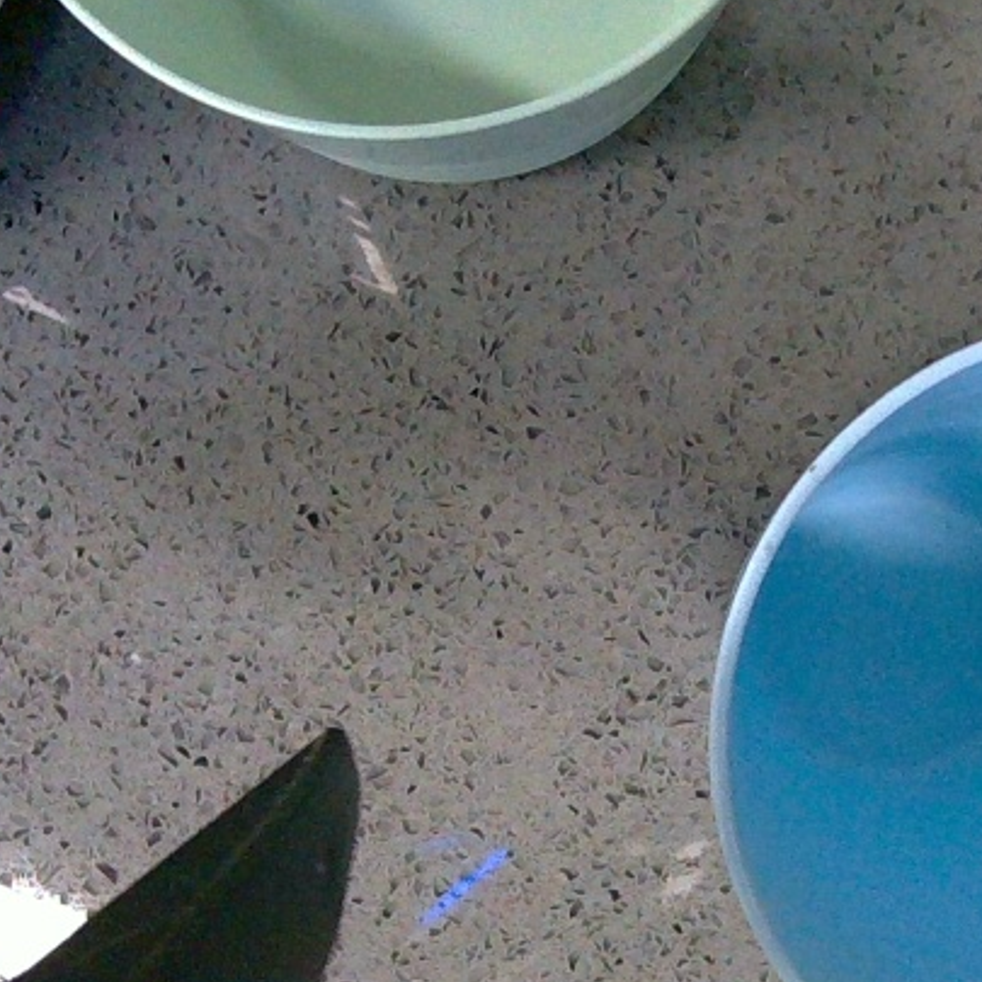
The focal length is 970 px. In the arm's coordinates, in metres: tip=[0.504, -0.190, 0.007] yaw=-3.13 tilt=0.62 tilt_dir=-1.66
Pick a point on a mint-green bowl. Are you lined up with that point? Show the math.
Mint-green bowl: pixel (406, 73)
Spot straight below the gripper: (706, 770)
Gap right in the image ≈ -0.045 m
Gap up in the image ≈ 0.114 m
Image right, in the arm's axes = (cos(yaw), sin(yaw)) = (cos(-3.13), sin(-3.13)) = (-1.000, -0.012)
Image up, in the arm's axes = (-sin(yaw), cos(yaw)) = (0.012, -1.000)
Move = gap right * image right + gap up * image up = -0.045 * (-1.000, -0.012) + 0.114 * (0.012, -1.000) = (0.046, -0.113) m
New position = tip + move = (0.504, -0.190) + (0.046, -0.113) = (0.550, -0.303) m
Distance to move = sqrt(0.046^2 + (-0.113)^2) = 0.122 m
Lined up (within 0.02 m)? 0.122 >= 0.02, so no
